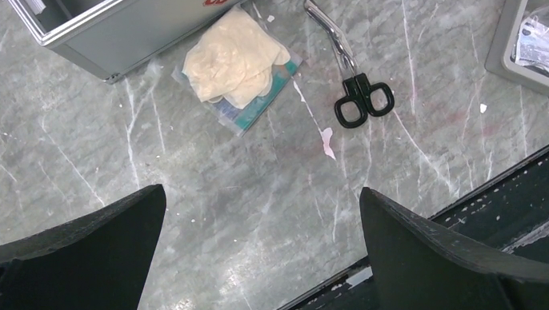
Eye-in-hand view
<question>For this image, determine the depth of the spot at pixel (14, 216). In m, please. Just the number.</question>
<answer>0.31</answer>
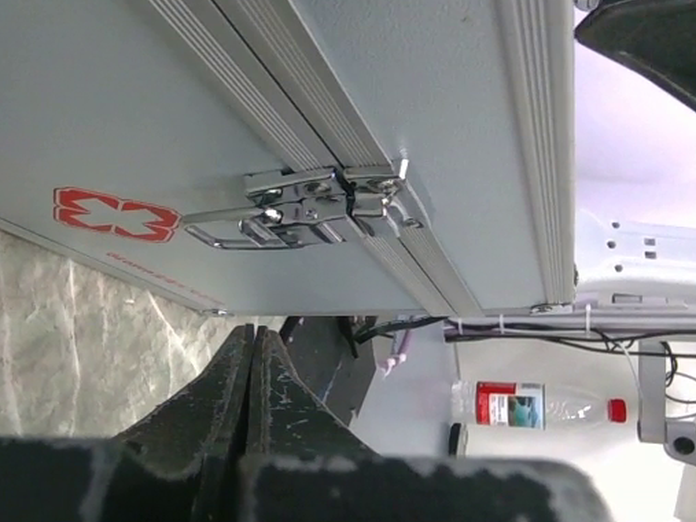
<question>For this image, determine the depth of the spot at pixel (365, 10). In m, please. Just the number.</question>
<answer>0.08</answer>
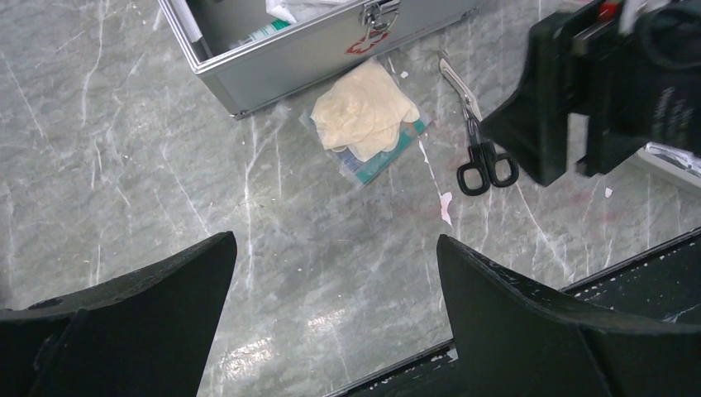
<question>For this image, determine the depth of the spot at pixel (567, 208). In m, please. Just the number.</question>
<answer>0.36</answer>
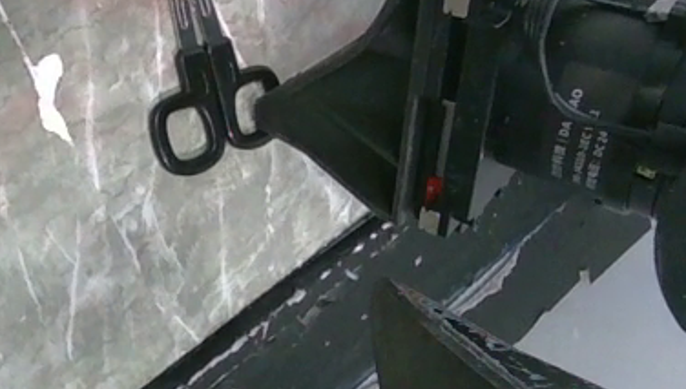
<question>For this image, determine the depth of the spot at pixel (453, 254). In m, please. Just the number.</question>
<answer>0.42</answer>
